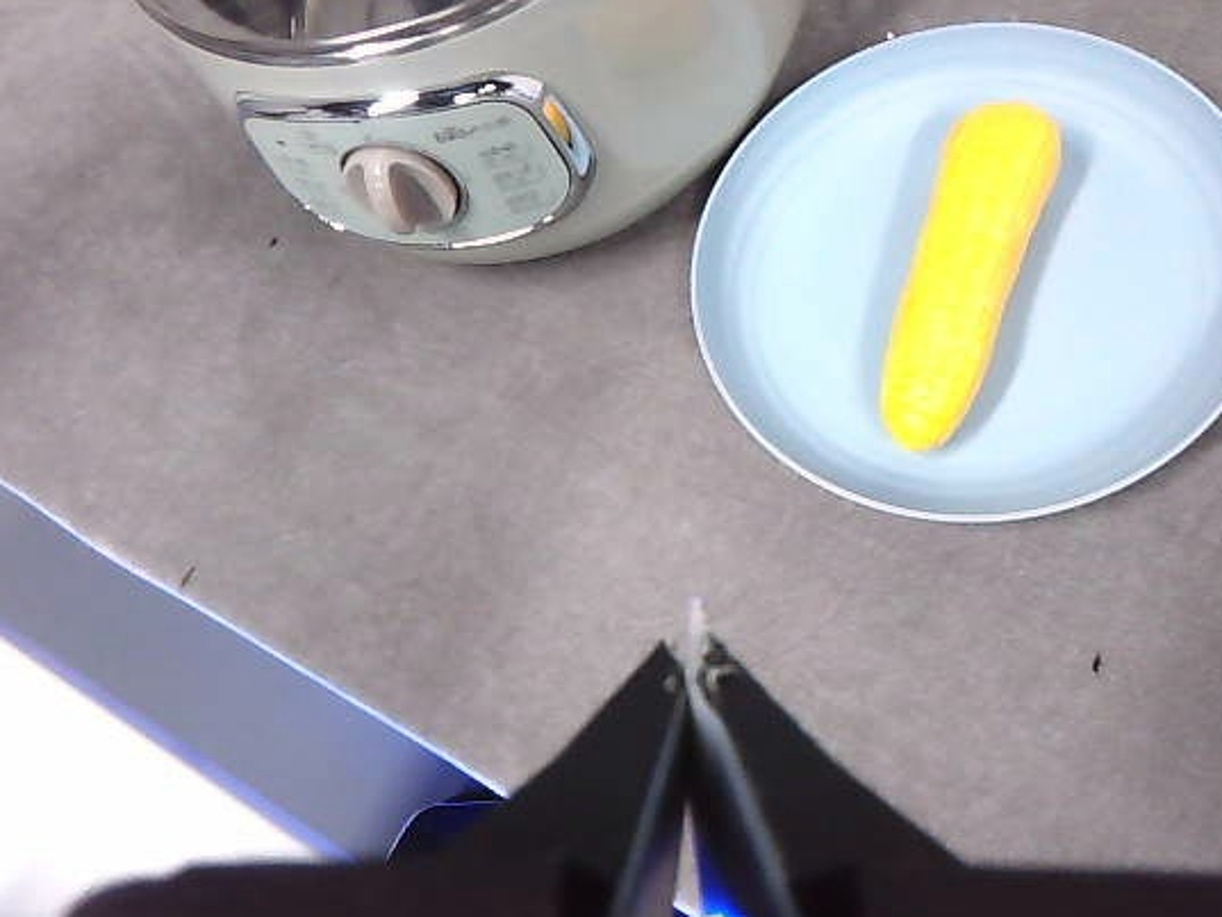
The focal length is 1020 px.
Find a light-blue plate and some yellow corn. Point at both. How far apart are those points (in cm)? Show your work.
Light-blue plate: pixel (1141, 308), depth ≈ 36.7 cm
Yellow corn: pixel (1004, 149), depth ≈ 36.1 cm
Gap across the image ≈ 7.5 cm
Depth gap = 36.7 - 36.1 = 0.6 cm
Distance = √(gap across the image² + depth gap²) = √(7.5² + 0.6²) = 7.5 cm
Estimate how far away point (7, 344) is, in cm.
49.3
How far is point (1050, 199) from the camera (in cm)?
39.0
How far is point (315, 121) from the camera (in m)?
0.327
